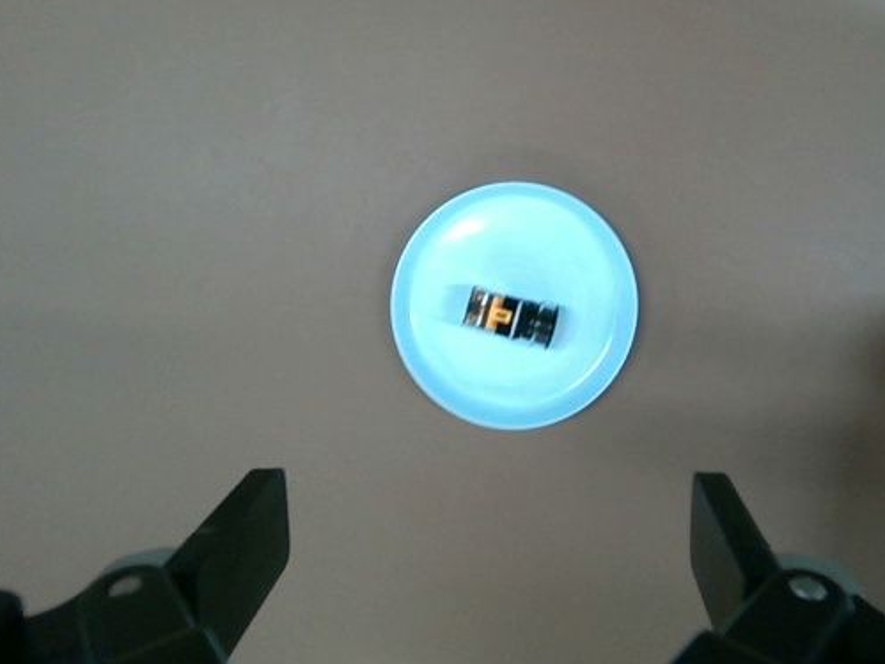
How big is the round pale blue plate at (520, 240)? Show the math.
Real size ≈ 18.6 cm
Edges: (391, 306), (637, 306)
Apparent size = 637 − 391 = 246 px
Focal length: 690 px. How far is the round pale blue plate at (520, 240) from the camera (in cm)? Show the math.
Depth = focal length × real size / apparent size = 690 × 18.6 / 246 = 52.2 cm
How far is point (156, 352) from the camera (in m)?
0.541
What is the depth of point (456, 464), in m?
0.536
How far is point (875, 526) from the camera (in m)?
0.529
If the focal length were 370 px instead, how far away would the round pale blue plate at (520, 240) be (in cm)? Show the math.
Depth = focal length × real size / apparent size = 370 × 18.6 / 246 = 28.0 cm
